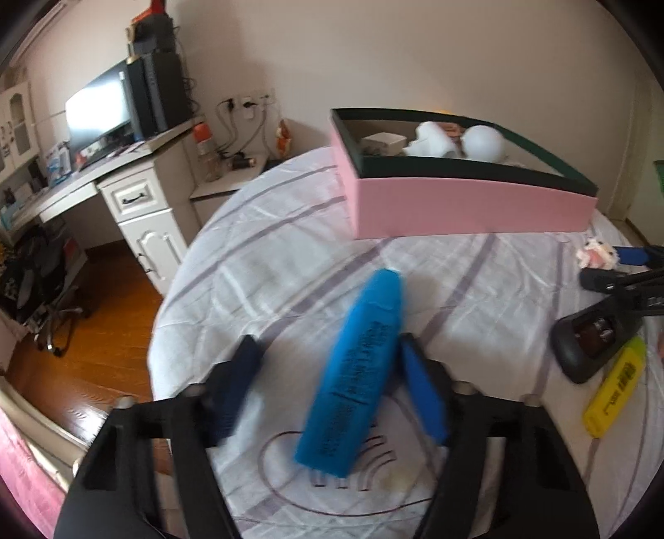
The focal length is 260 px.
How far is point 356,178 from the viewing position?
150 mm

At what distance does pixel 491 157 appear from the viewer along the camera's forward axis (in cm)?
18.6

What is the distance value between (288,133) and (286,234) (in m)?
1.081

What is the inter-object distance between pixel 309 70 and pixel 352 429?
129.5 centimetres

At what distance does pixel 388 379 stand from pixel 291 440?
0.159 feet

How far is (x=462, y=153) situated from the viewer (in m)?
0.207

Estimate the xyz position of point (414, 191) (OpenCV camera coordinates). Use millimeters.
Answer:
(57, -52, 152)

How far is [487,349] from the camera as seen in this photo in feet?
0.345

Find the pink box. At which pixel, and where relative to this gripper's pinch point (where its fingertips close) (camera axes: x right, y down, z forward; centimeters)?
[469, 203], offset (10.3, -8.4, 2.7)

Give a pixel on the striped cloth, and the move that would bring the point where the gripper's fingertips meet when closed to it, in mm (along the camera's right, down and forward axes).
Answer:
(265,257), offset (-38, -44, 31)

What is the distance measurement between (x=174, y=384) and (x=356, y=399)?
89 mm

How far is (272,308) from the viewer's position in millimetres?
132

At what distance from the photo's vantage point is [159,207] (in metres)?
0.762

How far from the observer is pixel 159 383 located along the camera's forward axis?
0.349 feet

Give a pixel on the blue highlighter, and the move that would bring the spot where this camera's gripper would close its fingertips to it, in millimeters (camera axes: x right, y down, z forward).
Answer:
[357, 382], offset (12, 7, -39)

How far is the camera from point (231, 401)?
79mm

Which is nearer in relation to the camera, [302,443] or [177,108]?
[302,443]

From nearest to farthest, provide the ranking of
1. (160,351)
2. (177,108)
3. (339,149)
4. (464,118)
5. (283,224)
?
(160,351), (283,224), (339,149), (464,118), (177,108)

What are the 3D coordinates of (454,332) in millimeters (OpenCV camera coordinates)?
(65, 30, 115)

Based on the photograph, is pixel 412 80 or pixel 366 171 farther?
pixel 412 80
